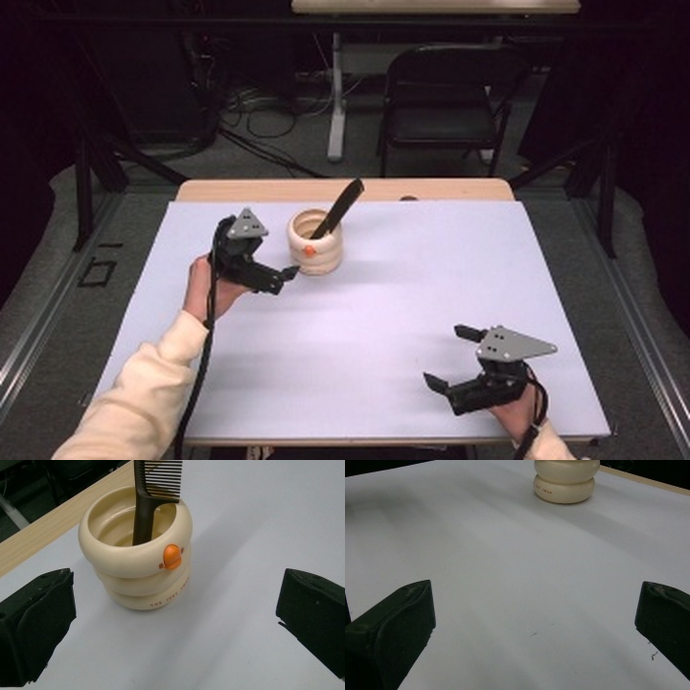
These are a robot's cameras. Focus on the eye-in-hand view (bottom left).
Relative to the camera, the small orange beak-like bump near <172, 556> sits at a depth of one hundred sixty-four millimetres.
